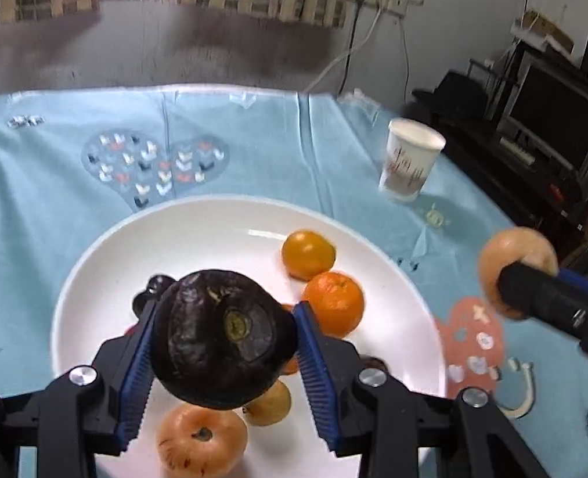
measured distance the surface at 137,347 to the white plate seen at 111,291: 0.15 m
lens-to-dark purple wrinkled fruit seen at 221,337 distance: 0.10 m
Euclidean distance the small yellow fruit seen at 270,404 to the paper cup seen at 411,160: 0.31 m
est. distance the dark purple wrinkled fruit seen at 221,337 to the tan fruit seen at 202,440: 0.09 m
